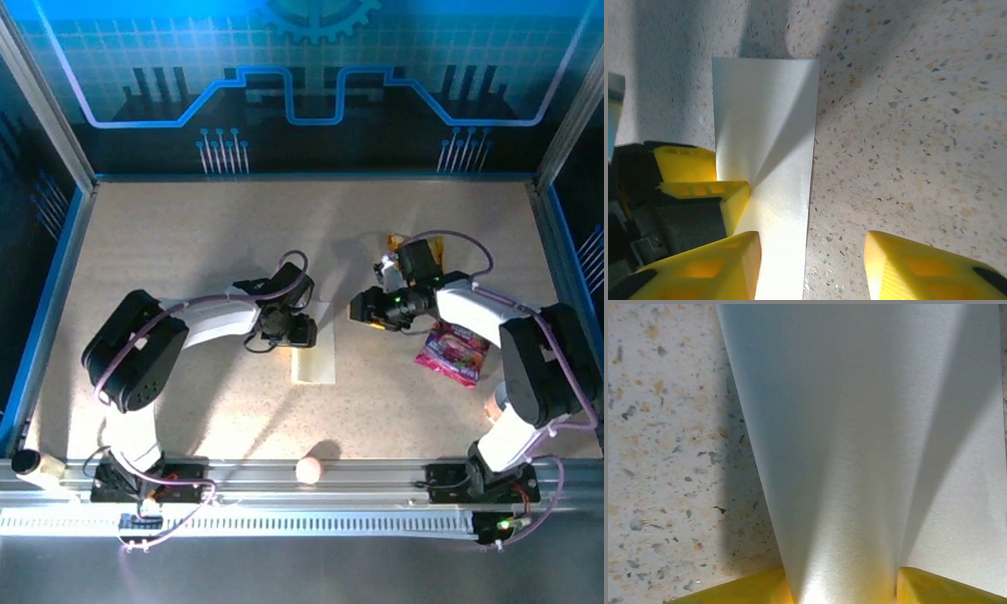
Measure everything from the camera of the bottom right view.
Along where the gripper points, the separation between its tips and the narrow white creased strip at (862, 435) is 1.6 cm.
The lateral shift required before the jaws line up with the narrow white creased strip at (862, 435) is 0.5 cm to the right.
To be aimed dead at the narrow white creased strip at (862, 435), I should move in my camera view up.
